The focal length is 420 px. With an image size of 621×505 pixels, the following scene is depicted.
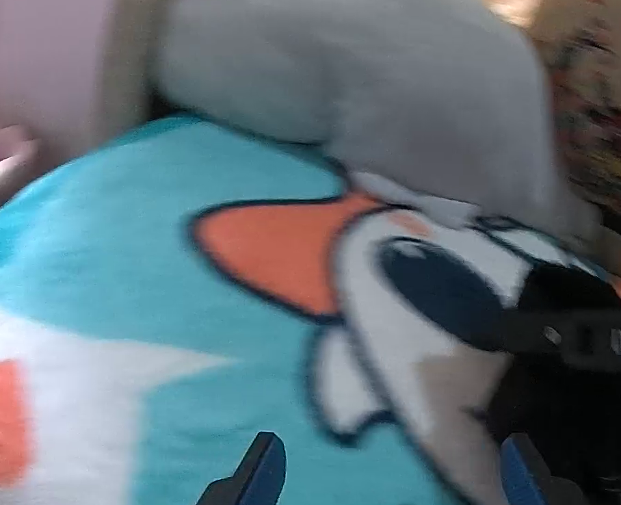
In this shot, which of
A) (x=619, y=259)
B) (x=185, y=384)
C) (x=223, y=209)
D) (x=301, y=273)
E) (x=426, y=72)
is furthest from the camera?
(x=619, y=259)

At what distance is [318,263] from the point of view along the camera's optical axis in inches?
9.28

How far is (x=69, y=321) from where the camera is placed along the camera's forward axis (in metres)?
0.164

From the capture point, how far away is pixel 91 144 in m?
0.356

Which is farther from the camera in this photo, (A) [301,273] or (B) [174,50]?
(B) [174,50]

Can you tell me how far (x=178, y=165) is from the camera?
0.280 metres

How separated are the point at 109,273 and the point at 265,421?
0.346ft

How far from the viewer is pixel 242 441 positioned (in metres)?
0.144

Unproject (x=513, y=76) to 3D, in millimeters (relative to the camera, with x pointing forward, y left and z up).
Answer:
(280, -147, 144)

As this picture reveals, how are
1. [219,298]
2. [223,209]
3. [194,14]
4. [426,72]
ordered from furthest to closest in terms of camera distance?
[194,14], [426,72], [223,209], [219,298]

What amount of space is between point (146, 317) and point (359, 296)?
0.363 feet

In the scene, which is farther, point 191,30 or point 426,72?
point 191,30

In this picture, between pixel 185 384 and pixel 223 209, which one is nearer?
pixel 185 384

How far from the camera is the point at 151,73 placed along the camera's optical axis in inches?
13.57

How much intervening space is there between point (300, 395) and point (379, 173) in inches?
8.36

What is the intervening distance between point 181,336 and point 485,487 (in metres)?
0.147

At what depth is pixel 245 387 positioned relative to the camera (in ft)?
0.532

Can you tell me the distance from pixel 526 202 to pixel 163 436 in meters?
0.333

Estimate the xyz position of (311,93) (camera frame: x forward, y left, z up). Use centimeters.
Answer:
(31.1, 0.3, 12.3)

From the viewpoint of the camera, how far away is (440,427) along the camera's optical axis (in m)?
0.167

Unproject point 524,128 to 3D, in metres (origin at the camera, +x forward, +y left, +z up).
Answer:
(0.296, -0.164, 0.106)

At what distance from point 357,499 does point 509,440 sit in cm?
6.8

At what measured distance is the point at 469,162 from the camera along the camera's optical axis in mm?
308
